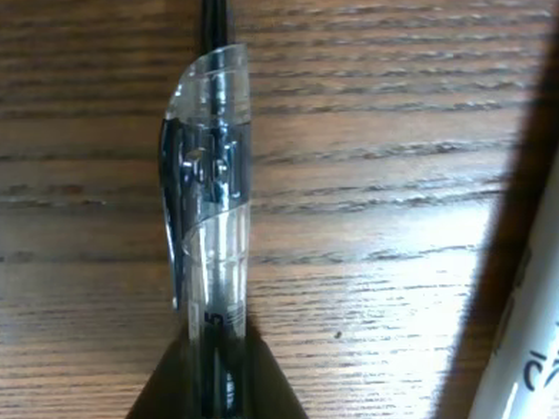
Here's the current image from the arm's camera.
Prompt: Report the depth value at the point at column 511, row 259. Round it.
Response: 0.09 m

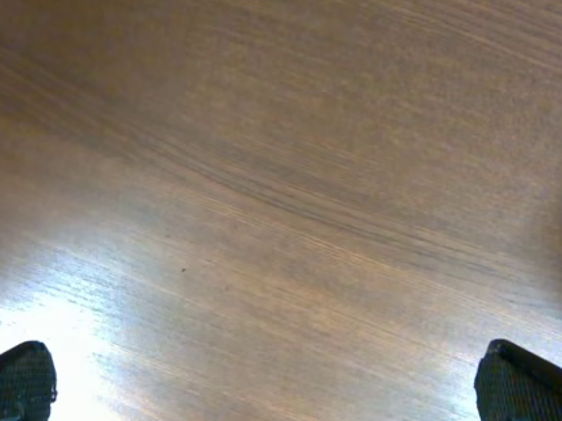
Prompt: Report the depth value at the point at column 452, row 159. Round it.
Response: 0.33 m

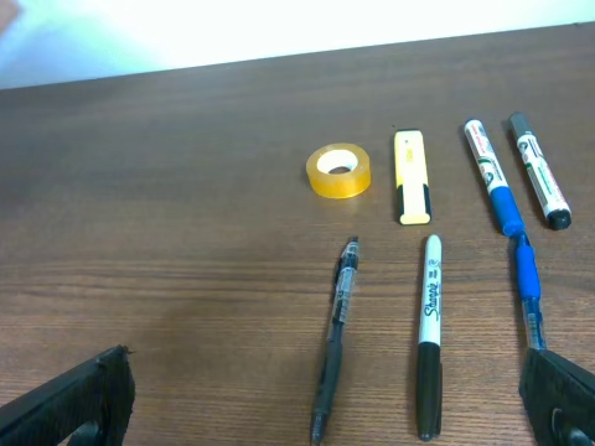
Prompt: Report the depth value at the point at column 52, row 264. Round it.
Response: 0.36 m

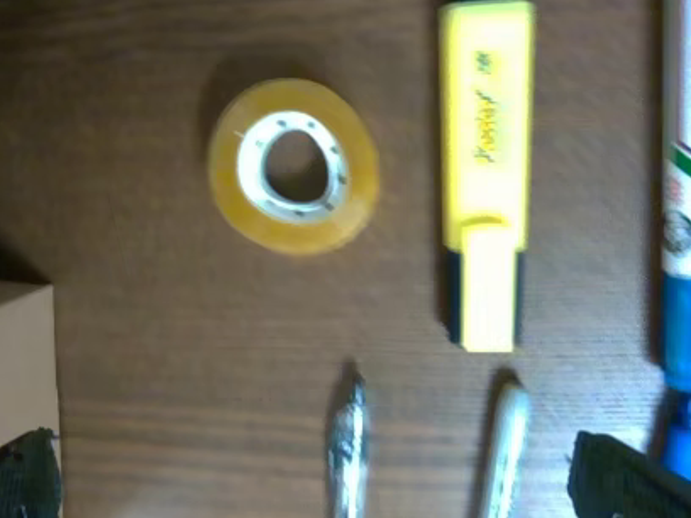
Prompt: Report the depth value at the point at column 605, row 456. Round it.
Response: 0.09 m

